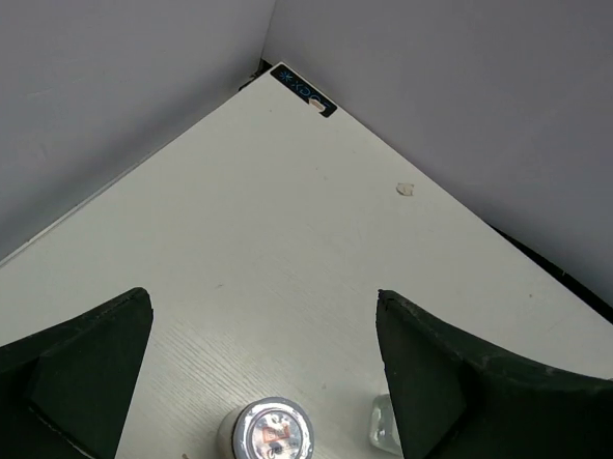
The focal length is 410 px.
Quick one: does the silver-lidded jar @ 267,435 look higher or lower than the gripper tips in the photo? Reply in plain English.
The silver-lidded jar @ 267,435 is lower in the photo.

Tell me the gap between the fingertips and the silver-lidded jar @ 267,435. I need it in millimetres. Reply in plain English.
The distance separating the silver-lidded jar @ 267,435 from the fingertips is 194 millimetres.

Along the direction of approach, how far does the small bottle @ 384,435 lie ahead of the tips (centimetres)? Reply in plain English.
The small bottle @ 384,435 lies ahead of the gripper tips, along the gripper axis, by 4 centimetres.

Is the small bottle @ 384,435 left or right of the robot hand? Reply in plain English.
The small bottle @ 384,435 lies to the gripper's right.

